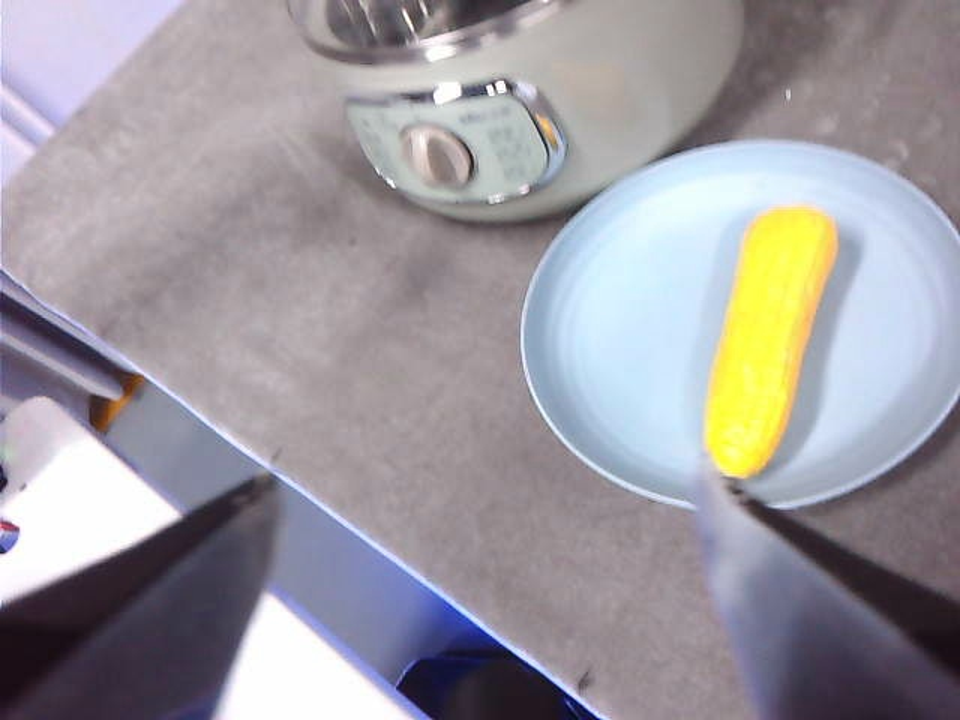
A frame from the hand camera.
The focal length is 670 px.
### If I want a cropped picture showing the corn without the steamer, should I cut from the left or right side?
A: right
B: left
B

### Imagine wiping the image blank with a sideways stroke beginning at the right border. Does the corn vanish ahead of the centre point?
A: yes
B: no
A

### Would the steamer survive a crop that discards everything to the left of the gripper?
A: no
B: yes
B

